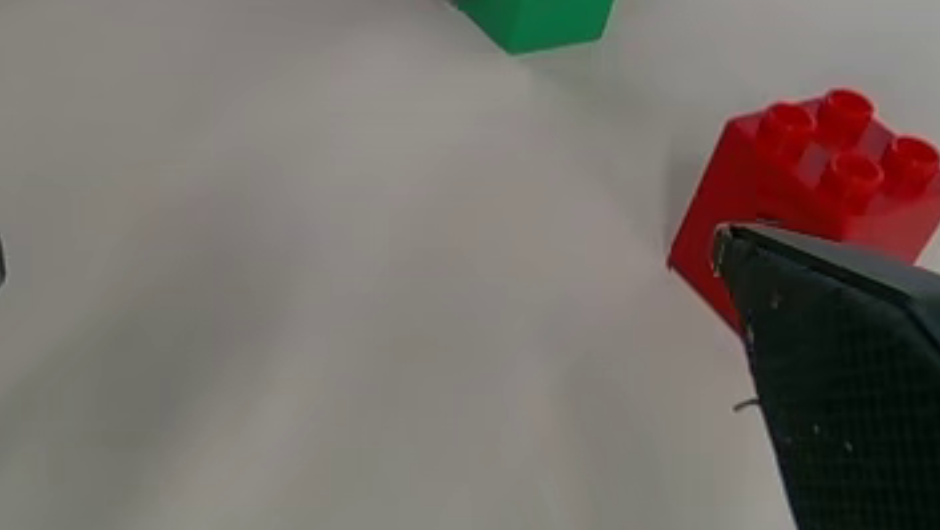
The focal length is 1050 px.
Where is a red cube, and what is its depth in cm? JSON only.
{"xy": [818, 169], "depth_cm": 19.5}
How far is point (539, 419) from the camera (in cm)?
18.6
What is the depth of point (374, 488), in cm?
17.1
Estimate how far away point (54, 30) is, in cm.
26.3
